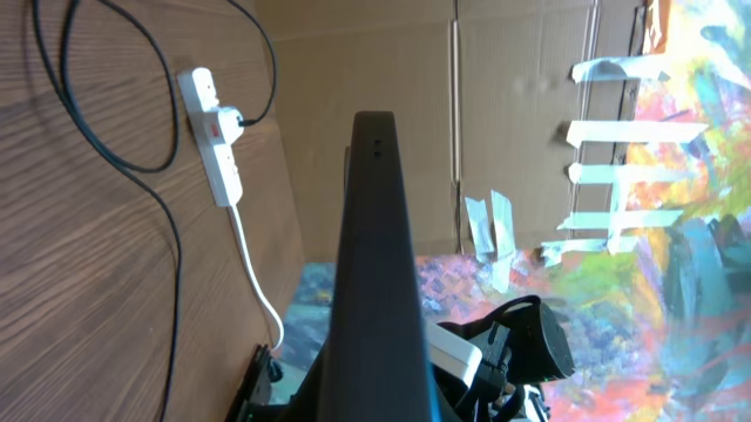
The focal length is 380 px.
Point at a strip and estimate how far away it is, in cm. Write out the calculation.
Position in the image: (590, 130)
Opposite edges: (567, 134), (698, 134)
Apparent size = 698 − 567 = 131 px
Actual size ≈ 32.7 cm
Distance = focal length × actual size / apparent size = 380 × 32.7 / 131 = 94.9 cm
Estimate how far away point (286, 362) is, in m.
1.284
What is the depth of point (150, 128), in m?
0.454
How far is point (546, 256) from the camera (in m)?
1.092
